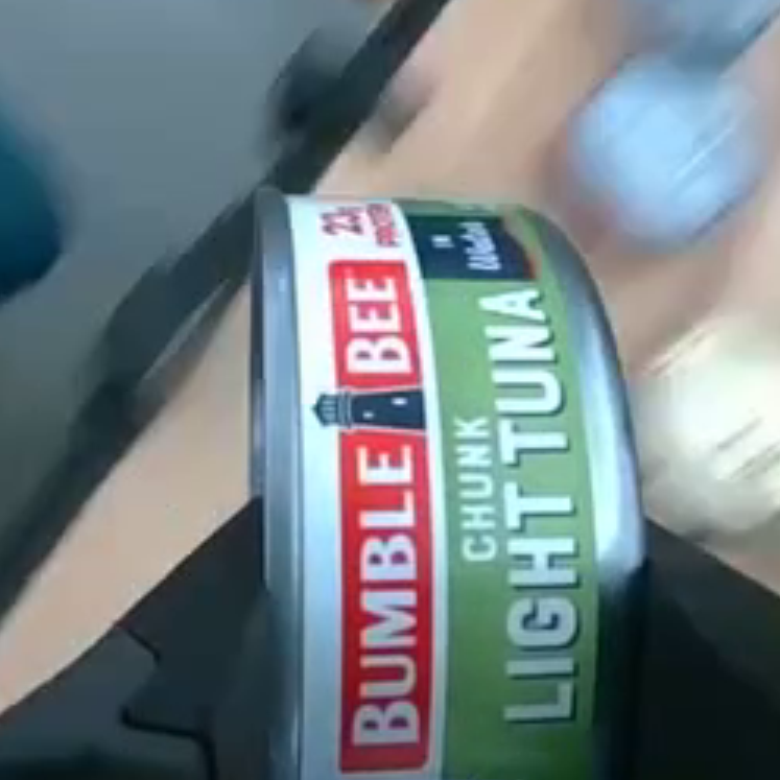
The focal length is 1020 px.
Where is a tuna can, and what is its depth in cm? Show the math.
Location: (443, 540)
Edge pixels: (266, 560), (641, 539)
Size in pixels = √((641 - 266)² + (560 - 539)²) = 376 px
Physical size ≈ 3.3 cm
Depth = focal length · physical size / size in pixels = 1020 · 3.3 / 376 = 9.0 cm
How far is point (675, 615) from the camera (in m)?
0.081
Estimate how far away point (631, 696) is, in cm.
8.9
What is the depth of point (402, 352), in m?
0.093
